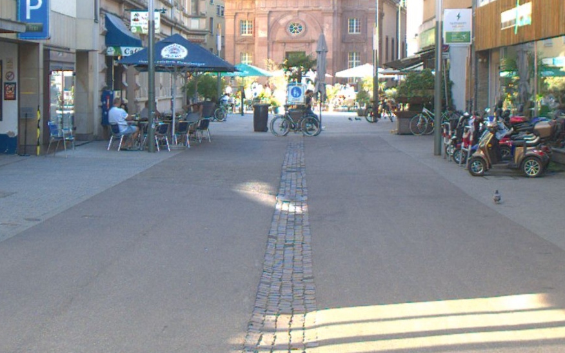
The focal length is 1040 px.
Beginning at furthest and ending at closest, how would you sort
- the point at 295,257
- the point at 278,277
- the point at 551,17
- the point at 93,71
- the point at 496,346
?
the point at 93,71
the point at 551,17
the point at 295,257
the point at 278,277
the point at 496,346

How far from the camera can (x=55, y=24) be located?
2552 cm

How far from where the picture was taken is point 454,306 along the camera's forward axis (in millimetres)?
8072

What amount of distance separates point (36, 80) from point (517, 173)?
11.1 m

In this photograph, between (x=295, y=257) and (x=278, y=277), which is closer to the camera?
(x=278, y=277)

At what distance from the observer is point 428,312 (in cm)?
785

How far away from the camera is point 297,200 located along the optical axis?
16.9m

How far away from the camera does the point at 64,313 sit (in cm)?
743

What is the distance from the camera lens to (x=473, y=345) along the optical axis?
6768 mm

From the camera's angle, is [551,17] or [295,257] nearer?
[295,257]

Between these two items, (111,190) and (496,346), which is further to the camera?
(111,190)

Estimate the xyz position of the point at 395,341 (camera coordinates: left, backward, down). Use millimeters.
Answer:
(-721, -6872, 1010)

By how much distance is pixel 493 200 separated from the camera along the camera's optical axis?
52.9 feet

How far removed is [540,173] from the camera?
66.4ft

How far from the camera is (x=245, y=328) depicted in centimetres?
723

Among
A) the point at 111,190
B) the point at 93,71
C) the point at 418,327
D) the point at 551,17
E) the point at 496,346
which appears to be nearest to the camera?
the point at 496,346

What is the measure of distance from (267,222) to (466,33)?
64.1 feet

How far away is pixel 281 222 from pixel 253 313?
6.05 metres

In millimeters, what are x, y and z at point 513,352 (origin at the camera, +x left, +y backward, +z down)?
(-1428, -6682, 1034)

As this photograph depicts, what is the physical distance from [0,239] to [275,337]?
491 centimetres

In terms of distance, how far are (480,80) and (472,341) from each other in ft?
83.2

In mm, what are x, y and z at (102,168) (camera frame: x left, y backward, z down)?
(3716, -21372, -160)

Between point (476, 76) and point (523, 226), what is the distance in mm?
19229
